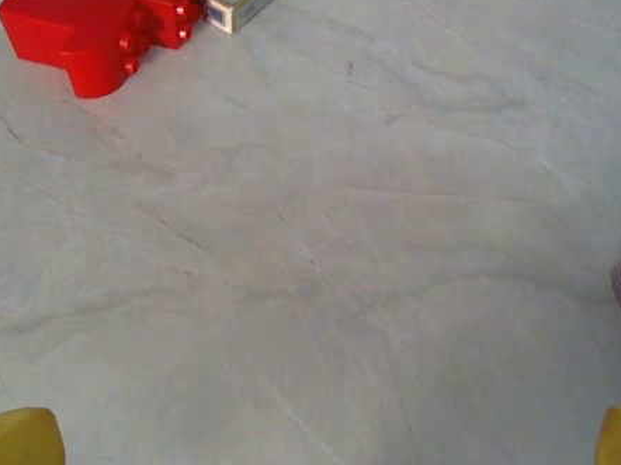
| end effector to the red plastic block axial | 0.223 m |
| wrist-cam end effector alignment to the red plastic block | left: 0.117 m / up: 0.053 m |
